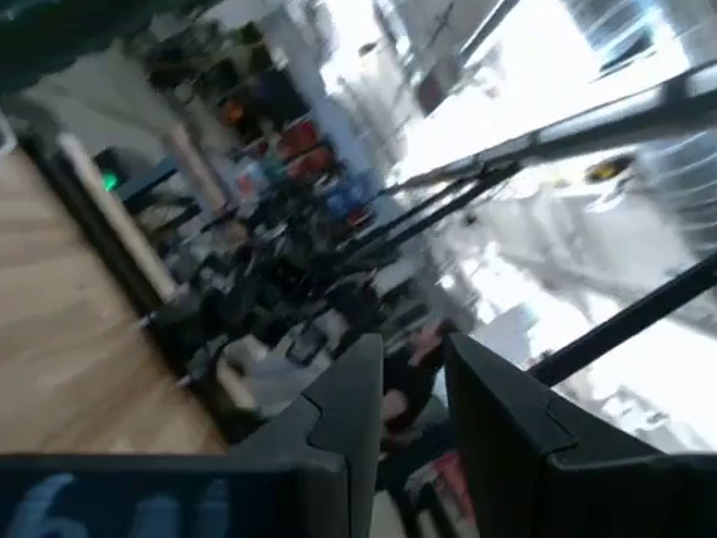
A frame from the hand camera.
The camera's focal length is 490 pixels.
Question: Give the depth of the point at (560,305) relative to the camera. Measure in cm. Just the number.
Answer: 416.7

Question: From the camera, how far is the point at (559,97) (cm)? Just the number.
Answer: 297.0

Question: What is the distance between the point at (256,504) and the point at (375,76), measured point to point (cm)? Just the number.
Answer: 477.2

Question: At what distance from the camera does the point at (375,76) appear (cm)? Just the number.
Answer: 445.9

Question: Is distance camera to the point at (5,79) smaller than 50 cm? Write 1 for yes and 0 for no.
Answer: 1

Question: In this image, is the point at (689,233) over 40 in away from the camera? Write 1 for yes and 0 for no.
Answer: 1

